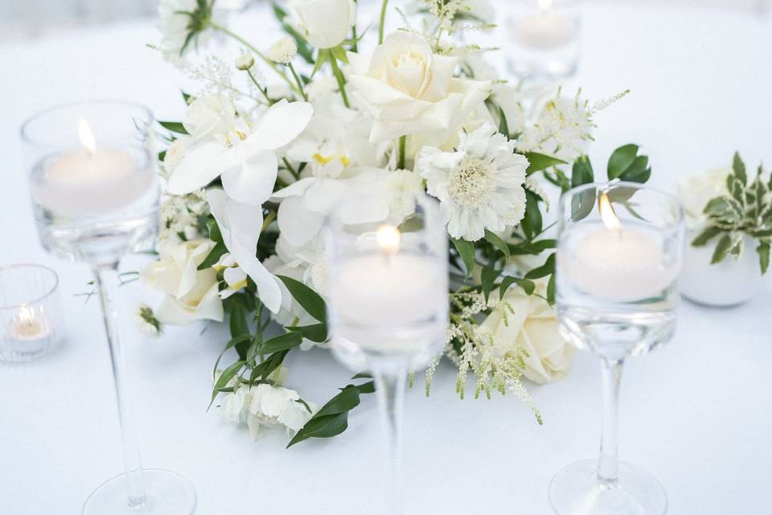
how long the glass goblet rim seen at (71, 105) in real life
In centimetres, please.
7.7
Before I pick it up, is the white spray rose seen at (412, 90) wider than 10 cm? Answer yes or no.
No.
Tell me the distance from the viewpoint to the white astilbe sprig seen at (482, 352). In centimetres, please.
88.9
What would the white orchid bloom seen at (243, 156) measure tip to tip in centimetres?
10.4
